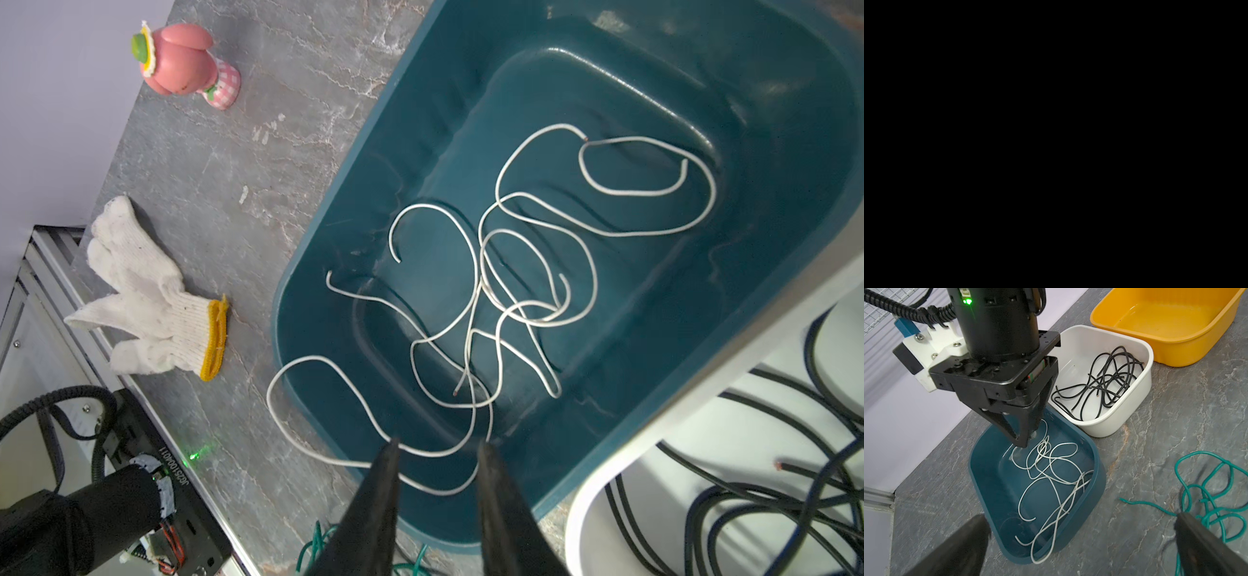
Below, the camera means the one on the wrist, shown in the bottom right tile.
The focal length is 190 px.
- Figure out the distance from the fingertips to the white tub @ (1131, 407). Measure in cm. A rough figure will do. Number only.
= 22
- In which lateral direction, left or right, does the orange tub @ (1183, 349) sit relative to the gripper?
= right
